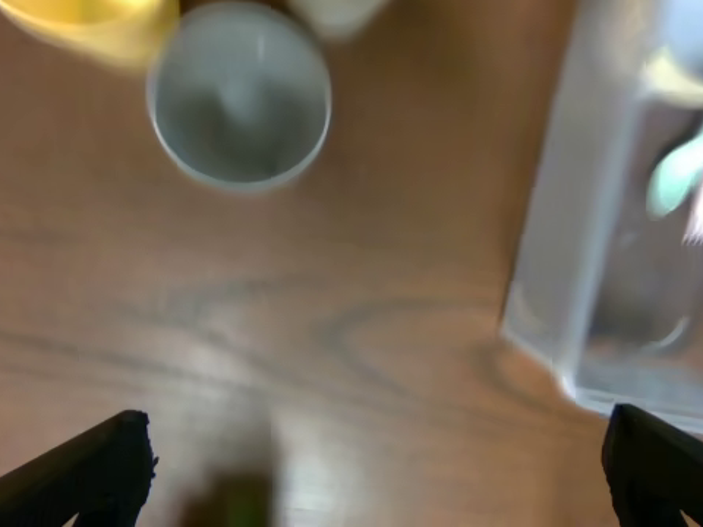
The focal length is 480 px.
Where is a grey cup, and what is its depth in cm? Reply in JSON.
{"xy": [237, 113], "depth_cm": 28.2}
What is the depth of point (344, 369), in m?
0.317
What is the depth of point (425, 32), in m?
0.297
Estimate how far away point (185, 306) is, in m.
0.292
